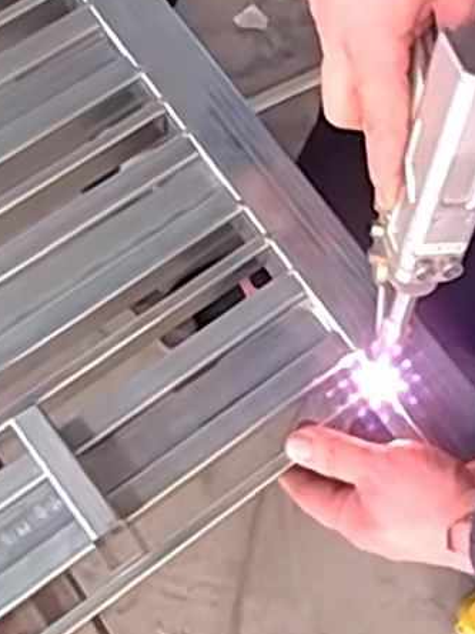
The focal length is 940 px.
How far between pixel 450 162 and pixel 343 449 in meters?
0.20

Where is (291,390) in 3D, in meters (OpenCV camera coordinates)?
(0.033, 0.045, 0.594)

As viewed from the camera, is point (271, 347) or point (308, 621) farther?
point (308, 621)

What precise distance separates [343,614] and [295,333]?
0.74 m

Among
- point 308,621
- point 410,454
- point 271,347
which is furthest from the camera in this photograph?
point 308,621

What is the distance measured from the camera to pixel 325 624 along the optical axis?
1.25m

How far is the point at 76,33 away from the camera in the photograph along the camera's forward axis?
2.122 ft

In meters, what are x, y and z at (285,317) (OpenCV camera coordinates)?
(0.031, 0.000, 0.617)

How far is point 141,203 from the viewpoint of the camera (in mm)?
626

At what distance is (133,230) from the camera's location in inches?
24.34

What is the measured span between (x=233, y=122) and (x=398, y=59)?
0.700 feet

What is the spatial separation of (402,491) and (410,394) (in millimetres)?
75

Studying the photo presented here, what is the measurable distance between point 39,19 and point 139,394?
27.7cm

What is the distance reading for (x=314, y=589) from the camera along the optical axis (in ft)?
4.11

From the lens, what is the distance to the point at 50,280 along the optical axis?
0.61 m

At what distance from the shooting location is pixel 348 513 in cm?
56.6

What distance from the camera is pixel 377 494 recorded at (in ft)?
1.76

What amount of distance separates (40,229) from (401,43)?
0.28 metres

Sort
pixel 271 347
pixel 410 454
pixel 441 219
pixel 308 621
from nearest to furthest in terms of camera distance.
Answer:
pixel 441 219 → pixel 410 454 → pixel 271 347 → pixel 308 621

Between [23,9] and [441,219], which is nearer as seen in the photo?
[441,219]

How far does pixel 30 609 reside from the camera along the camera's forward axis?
0.59 m

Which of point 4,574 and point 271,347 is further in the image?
point 271,347

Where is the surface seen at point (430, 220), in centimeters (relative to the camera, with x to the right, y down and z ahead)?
(9.5, -4.8, 46.6)
